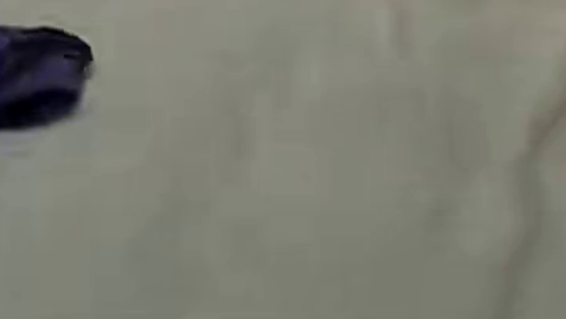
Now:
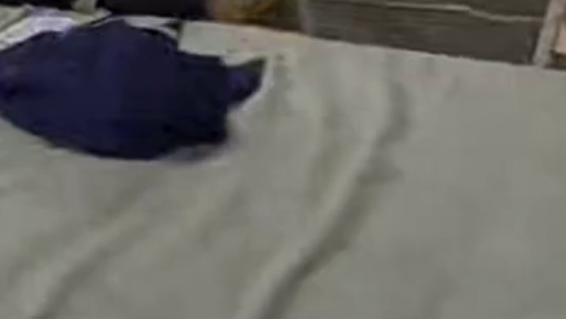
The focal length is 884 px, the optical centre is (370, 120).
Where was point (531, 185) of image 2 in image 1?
[107, 74]
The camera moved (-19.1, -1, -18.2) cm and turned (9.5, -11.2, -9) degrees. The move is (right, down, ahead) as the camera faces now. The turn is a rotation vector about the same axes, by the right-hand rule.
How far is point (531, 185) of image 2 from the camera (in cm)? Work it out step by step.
Match in image 1: (107, 74)
Lens distortion: too large to triangulate
Estimated depth: about 72.8 cm
